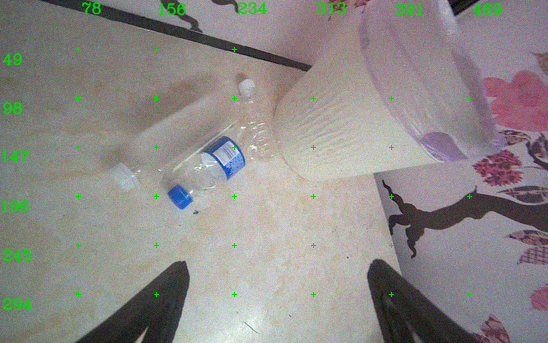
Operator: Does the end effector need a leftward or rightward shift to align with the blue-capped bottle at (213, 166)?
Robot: Left.
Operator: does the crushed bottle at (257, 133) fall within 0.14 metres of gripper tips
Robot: Nope.
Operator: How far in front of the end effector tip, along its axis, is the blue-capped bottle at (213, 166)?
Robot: 0.185 metres.
